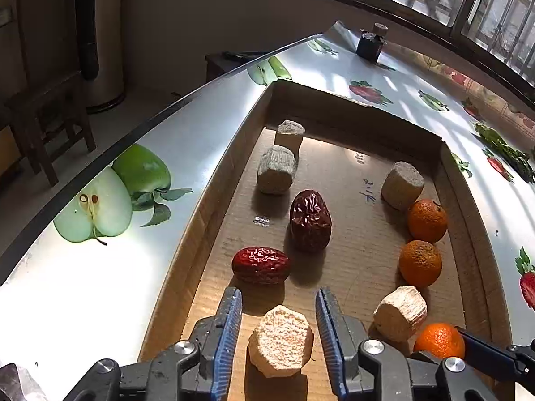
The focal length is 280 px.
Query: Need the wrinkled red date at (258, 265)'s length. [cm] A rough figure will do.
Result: 3 centimeters
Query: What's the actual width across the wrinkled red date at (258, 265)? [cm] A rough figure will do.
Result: 2 centimeters
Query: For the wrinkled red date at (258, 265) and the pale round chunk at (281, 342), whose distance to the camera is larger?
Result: the wrinkled red date
